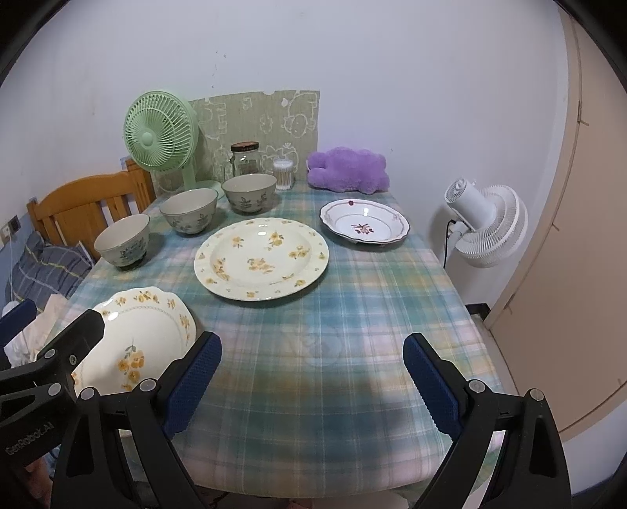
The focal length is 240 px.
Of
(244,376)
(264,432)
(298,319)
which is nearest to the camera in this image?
(264,432)

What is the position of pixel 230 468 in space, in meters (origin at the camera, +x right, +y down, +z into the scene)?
(-0.075, 0.186, 0.156)

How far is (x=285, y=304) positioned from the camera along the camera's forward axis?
32.3 cm

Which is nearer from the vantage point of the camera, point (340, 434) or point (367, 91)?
point (340, 434)

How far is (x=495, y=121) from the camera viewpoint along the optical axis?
0.538 m

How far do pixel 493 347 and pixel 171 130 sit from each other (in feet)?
5.331

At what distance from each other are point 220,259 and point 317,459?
0.312 meters

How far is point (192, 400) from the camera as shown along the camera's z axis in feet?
0.245

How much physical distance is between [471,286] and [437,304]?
967 millimetres

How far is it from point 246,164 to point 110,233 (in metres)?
0.355

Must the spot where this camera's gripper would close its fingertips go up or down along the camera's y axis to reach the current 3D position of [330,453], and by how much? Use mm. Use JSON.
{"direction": "down", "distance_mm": 136}

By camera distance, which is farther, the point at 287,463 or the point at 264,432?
the point at 264,432

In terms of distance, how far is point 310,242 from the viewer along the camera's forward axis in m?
0.384

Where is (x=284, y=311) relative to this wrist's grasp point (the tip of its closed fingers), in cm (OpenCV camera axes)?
(-3.7, 2.0, 18.4)

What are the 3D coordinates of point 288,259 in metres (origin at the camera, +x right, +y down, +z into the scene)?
(-0.037, -0.014, 0.385)

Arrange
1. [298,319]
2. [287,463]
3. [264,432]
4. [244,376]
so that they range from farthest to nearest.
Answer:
[298,319], [244,376], [264,432], [287,463]

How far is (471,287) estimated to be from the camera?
106.3cm

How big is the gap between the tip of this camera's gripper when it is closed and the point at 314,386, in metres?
0.136

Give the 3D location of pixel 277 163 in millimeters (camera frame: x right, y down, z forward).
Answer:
(-92, -280, 602)

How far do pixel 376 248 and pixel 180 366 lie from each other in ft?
1.303

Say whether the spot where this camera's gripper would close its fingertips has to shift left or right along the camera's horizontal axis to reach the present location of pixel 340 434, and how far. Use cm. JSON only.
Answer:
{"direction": "right", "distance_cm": 2.6}

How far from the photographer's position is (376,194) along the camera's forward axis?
63.6 cm

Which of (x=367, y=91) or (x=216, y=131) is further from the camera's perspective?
(x=216, y=131)

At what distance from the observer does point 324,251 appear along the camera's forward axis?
362 mm

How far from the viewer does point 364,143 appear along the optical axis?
2.072ft

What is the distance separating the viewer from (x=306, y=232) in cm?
40.5

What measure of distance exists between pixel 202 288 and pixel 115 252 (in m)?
0.175
